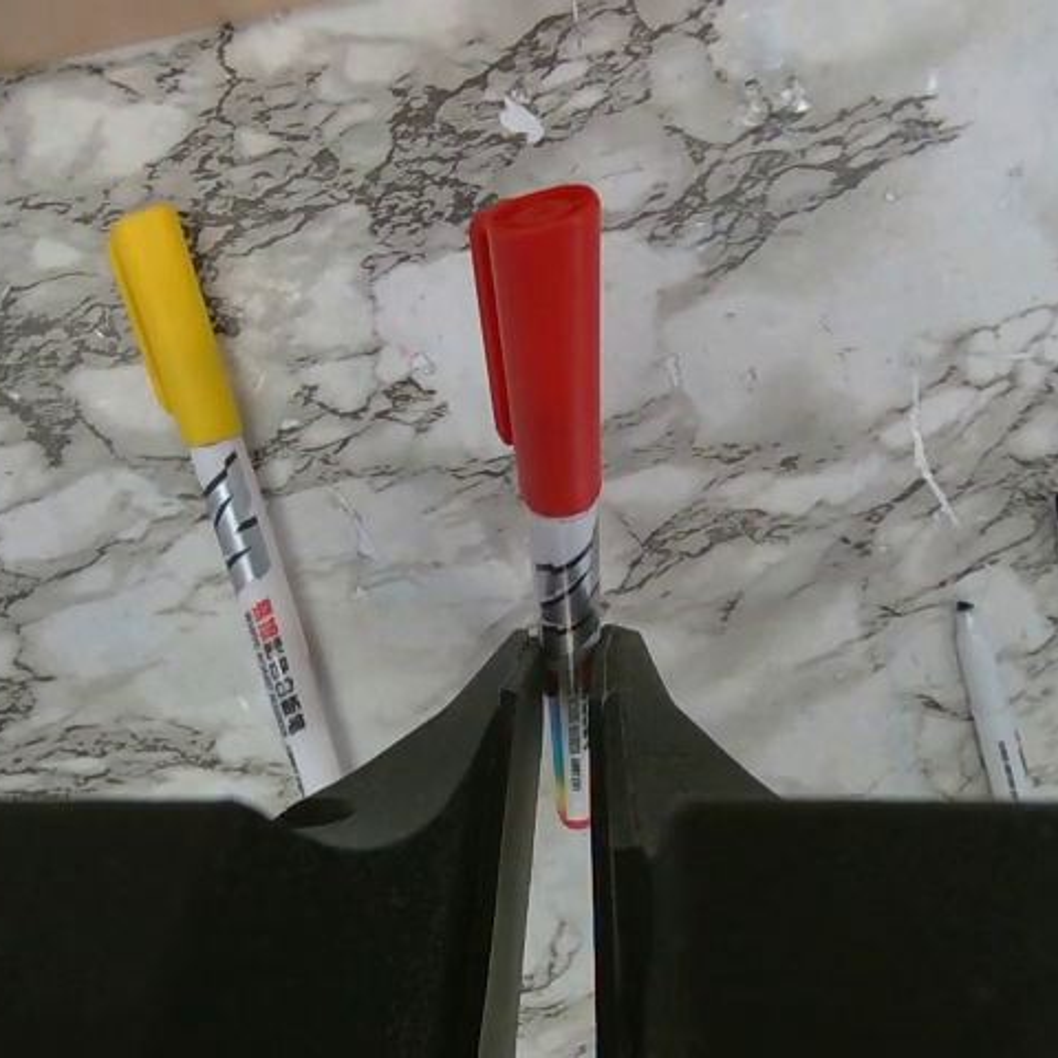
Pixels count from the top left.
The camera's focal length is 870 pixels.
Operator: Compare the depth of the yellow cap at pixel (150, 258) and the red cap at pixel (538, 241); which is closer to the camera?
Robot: the red cap
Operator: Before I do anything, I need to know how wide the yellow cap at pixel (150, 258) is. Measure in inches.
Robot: 0.5 inches
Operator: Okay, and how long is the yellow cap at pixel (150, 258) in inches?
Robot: 1.6 inches
